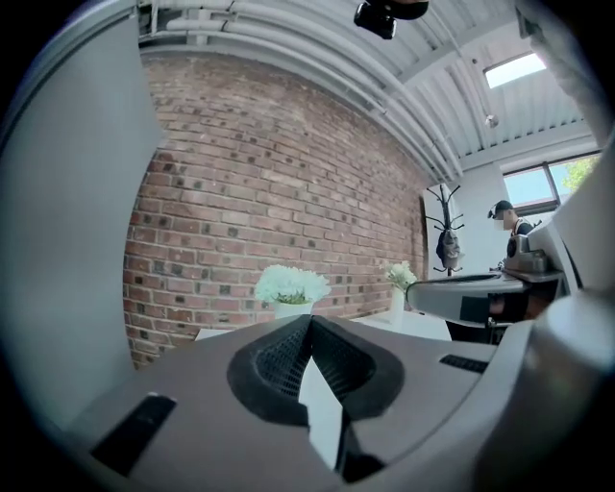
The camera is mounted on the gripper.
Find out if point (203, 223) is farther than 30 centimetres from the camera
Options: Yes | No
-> Yes
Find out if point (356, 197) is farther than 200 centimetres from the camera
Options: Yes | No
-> No
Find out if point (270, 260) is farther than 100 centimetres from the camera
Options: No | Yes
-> No
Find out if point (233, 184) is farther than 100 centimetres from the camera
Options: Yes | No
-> No
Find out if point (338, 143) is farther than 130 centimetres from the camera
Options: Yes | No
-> No
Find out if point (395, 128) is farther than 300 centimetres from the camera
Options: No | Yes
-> No
